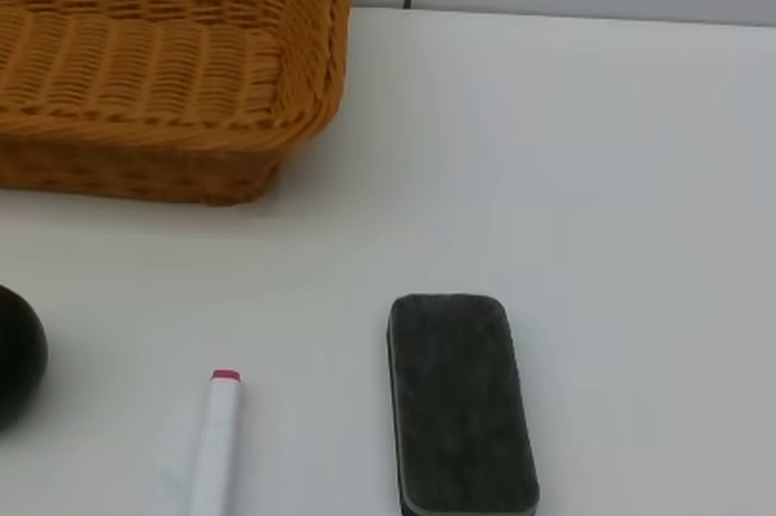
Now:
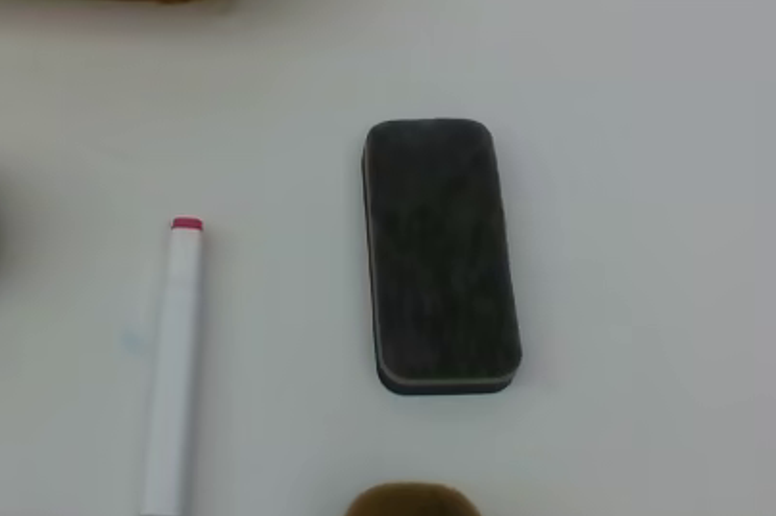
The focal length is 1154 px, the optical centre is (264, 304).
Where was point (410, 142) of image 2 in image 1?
[429, 310]
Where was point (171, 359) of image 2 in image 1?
[206, 491]
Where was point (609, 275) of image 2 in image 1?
[621, 433]
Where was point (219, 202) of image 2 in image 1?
[255, 362]
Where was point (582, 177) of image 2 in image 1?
[590, 350]
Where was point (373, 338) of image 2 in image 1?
[397, 477]
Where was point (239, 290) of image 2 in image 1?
[271, 436]
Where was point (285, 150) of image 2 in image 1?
[316, 321]
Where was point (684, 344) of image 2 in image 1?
[696, 495]
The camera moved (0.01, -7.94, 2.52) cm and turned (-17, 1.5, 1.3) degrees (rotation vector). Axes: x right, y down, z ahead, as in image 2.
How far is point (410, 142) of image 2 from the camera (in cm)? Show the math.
Same point in image 1: (429, 310)
Lens distortion: small
With the camera's turn undone = (429, 310) rotated by (17, -1.5, -1.3) degrees = (401, -45)
Parallax in y = -45 - 142 = -187 px
Pixels from centre = -45 - 304 = -349 px
Depth = (focal length * move down - pixels from centre * move ahead) / parallax = (1154 * (-7.94) - (-349) * 2.52) / (-187) = (-9162.76 - (-879.48)) / (-187) = -8283.28 / (-187) = 44.3 cm
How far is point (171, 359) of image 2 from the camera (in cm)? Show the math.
Same point in image 1: (206, 491)
Lens distortion: small
With the camera's turn undone = (206, 491) rotated by (17, -1.5, -1.3) degrees = (176, 148)
Parallax in y = 148 - 359 = -211 px
Pixels from centre = 148 - 304 = -156 px
Depth = (focal length * move down - pixels from centre * move ahead) / parallax = (1154 * (-7.94) - (-156) * 2.52) / (-211) = (-9162.76 - (-393.12)) / (-211) = -8769.64 / (-211) = 41.6 cm
